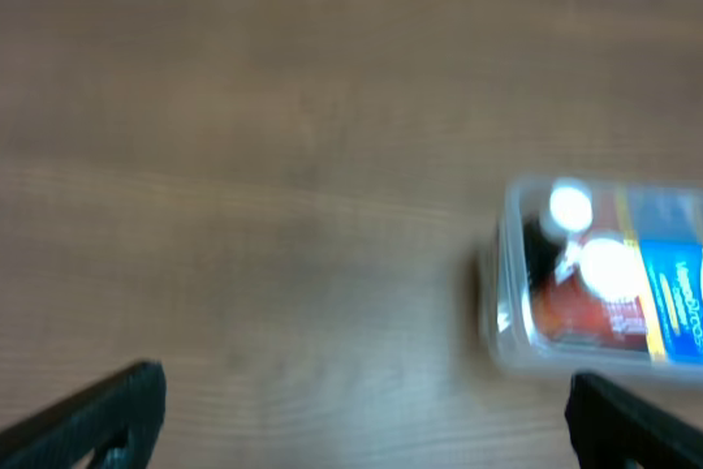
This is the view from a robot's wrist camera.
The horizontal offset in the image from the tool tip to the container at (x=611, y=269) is 14.4cm right.
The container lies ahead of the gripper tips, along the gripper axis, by 14.2cm.
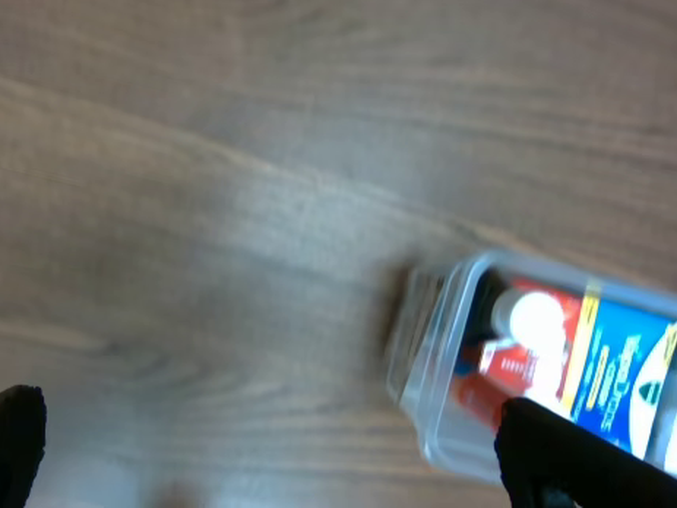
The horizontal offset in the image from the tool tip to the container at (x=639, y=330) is 27.6cm right.
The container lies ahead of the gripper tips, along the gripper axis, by 21.8cm.
